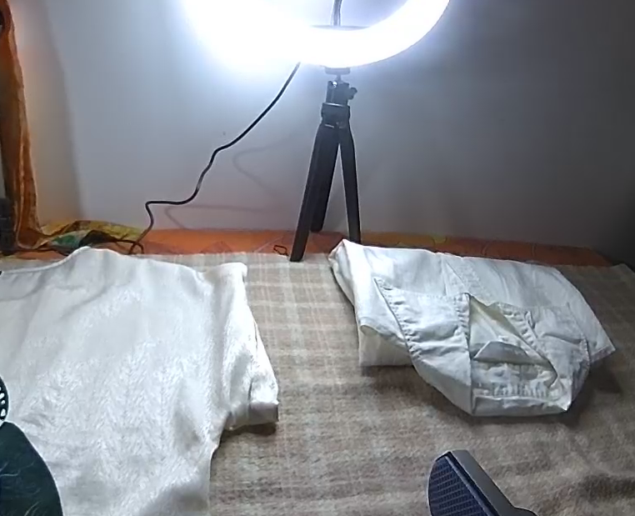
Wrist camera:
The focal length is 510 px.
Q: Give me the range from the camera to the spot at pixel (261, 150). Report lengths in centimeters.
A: About 58 centimeters.
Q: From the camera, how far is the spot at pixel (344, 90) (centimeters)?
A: That's 52 centimeters.
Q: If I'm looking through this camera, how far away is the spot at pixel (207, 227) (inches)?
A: That's 24 inches.
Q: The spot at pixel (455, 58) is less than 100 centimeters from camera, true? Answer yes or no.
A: yes
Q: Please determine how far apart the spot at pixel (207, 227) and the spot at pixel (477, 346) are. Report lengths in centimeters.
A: Estimated: 36 centimeters.
